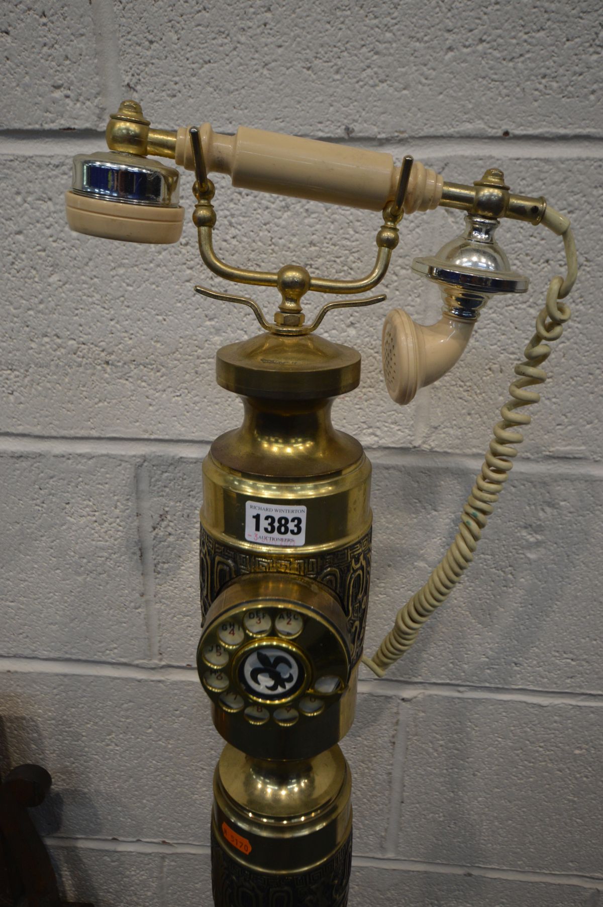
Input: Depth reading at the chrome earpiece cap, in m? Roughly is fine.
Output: It's 0.44 m away.
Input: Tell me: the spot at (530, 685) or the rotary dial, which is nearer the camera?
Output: The rotary dial is nearer the lens.
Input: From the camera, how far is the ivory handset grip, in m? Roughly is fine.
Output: It's 0.45 m away.
